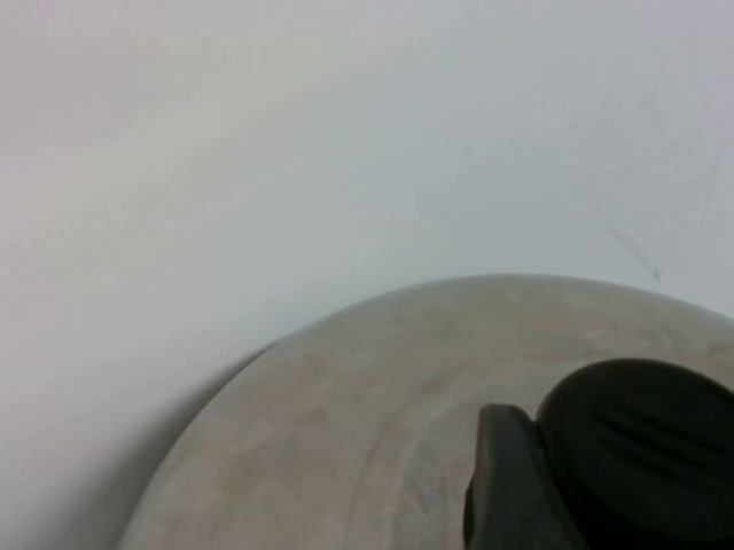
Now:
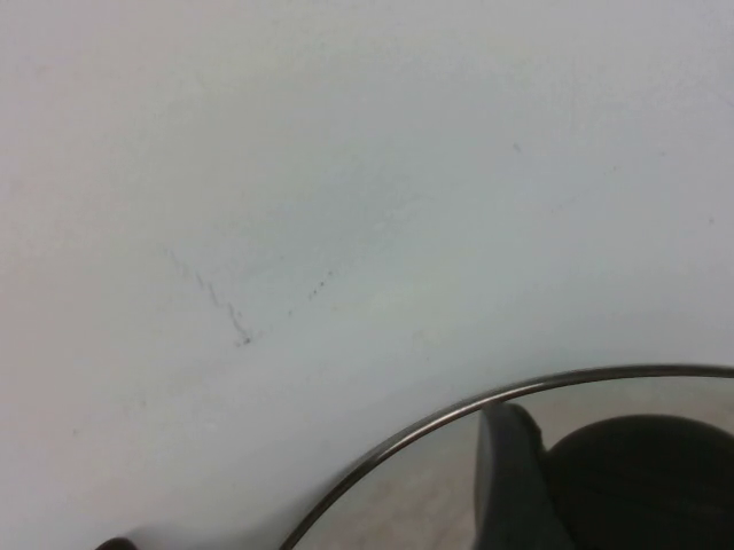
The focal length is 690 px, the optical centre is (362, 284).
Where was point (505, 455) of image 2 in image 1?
on the gripper
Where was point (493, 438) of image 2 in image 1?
on the gripper
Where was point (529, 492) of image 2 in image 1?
on the gripper
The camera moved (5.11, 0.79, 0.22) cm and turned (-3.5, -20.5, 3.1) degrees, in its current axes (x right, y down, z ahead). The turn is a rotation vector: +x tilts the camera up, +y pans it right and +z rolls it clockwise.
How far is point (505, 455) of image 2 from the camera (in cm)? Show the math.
In image 1: it moves with the camera, so can't triangulate
Estimated depth ~ 9.3 cm
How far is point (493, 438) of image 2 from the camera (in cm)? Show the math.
In image 1: it moves with the camera, so can't triangulate
Estimated depth ~ 10.1 cm
